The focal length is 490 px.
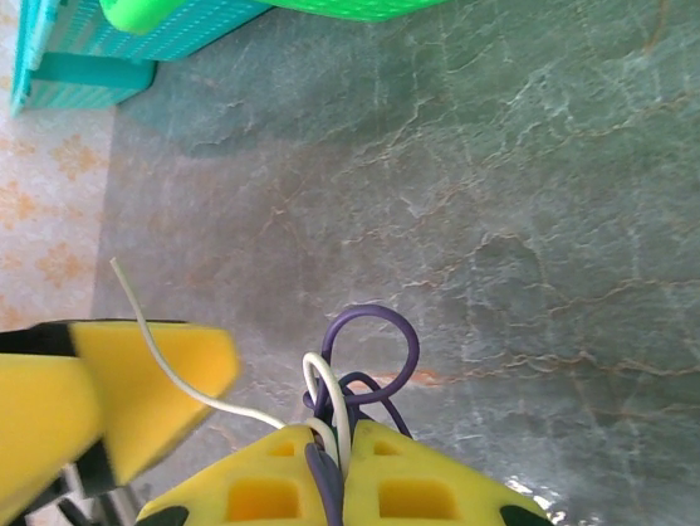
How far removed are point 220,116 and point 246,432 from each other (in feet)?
0.659

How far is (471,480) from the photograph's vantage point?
2.75 inches

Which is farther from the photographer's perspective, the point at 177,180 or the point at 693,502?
the point at 177,180

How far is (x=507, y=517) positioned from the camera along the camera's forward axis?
0.061 m

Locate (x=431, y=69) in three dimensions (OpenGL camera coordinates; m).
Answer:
(0.029, 0.068, -0.174)

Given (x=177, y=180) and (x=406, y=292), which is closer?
(x=406, y=292)

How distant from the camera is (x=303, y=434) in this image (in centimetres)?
8.5

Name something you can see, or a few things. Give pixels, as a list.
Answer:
- purple cable [367, 334]
- white cable [327, 389]

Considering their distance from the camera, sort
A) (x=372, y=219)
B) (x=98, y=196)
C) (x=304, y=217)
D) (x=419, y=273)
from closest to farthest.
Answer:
(x=419, y=273) < (x=372, y=219) < (x=304, y=217) < (x=98, y=196)

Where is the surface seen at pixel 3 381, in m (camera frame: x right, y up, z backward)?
(-0.059, -0.020, -0.082)

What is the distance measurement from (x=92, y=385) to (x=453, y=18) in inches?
6.15

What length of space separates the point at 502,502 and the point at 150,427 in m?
0.125

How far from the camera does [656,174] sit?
114mm

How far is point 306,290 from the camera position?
0.742 feet

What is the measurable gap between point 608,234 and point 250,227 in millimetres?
197

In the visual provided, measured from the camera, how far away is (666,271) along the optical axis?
0.111 m

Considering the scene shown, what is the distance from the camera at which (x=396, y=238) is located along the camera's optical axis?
7.13 inches

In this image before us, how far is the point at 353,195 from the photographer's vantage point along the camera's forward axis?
0.668 feet
